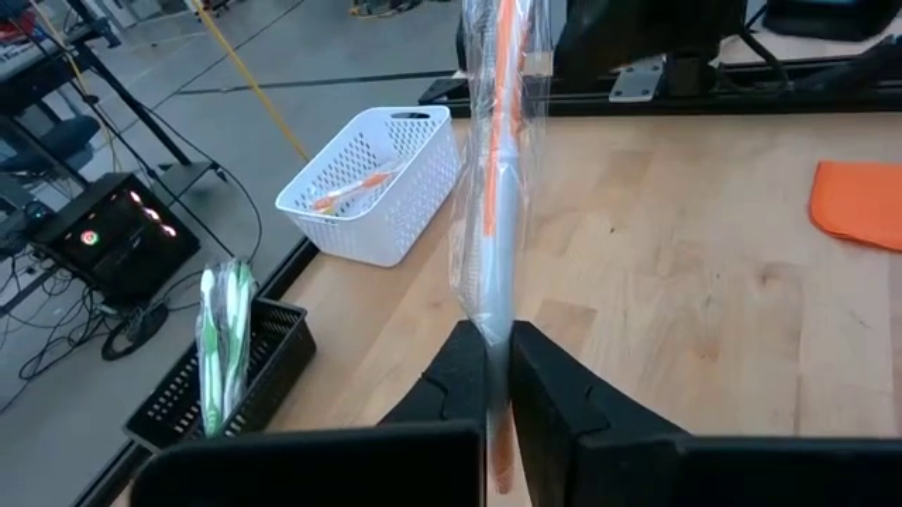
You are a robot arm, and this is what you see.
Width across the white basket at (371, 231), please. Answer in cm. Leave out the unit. 21.1
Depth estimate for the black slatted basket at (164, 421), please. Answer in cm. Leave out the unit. 41.8
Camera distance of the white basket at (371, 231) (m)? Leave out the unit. 0.459
